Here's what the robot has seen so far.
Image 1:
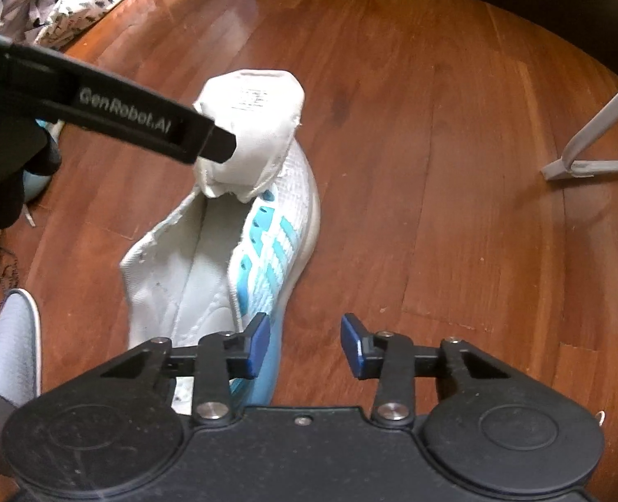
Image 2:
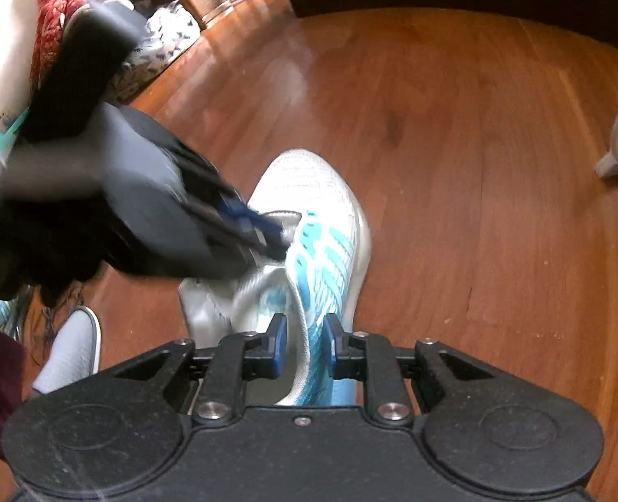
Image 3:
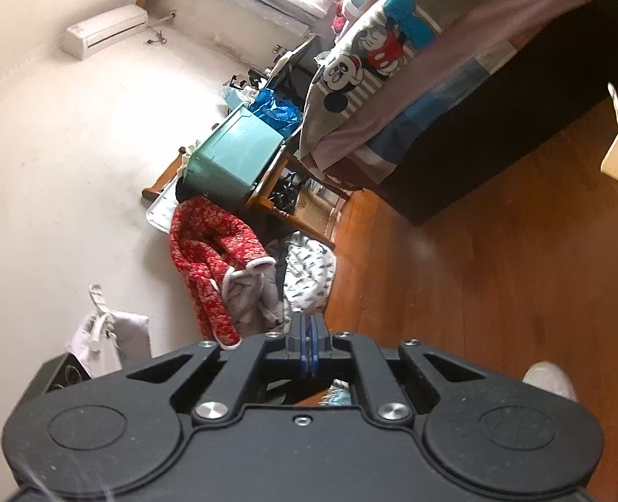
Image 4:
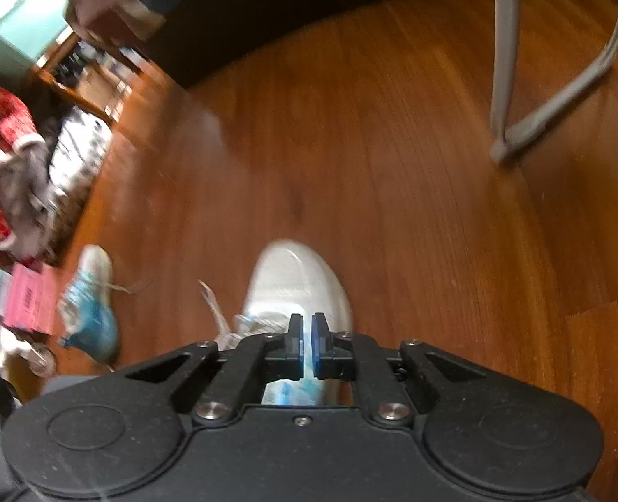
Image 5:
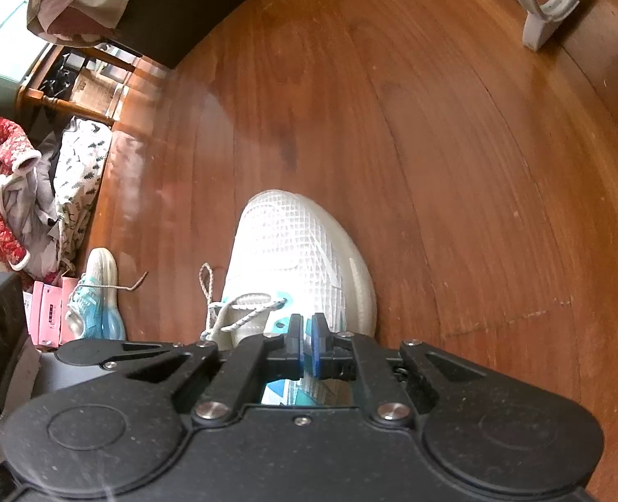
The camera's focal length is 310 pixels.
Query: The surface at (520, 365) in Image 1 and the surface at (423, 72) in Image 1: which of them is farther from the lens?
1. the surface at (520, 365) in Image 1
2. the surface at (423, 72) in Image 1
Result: 2
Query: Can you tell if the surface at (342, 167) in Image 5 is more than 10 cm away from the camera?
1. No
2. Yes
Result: 2
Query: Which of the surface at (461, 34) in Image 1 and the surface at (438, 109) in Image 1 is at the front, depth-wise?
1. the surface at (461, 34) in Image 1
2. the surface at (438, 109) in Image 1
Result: 2
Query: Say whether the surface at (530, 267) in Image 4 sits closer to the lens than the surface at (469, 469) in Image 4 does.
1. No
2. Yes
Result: 1
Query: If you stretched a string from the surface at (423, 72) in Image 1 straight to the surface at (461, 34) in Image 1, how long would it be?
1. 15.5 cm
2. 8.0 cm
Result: 1
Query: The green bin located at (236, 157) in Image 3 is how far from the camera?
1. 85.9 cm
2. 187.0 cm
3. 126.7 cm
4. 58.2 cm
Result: 3
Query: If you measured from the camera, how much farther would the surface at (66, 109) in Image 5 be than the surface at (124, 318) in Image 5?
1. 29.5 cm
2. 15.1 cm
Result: 1
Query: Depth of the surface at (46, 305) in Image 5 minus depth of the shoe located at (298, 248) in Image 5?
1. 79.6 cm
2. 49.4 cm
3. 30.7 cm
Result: 2
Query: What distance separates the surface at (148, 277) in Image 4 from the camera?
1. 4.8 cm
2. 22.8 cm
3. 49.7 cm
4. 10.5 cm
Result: 3
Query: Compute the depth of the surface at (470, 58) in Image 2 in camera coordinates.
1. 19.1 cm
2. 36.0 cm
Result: 2
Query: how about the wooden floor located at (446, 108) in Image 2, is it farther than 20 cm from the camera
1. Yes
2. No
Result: 1
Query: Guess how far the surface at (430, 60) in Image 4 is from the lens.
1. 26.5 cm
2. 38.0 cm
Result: 2
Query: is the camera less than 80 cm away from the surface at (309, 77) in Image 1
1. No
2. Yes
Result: 2
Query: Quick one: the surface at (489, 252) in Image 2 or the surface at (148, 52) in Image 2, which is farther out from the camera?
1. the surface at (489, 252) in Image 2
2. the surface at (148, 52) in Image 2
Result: 2
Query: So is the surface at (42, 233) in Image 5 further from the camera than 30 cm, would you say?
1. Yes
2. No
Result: 1
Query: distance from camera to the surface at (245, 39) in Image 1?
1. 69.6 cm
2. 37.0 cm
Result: 2
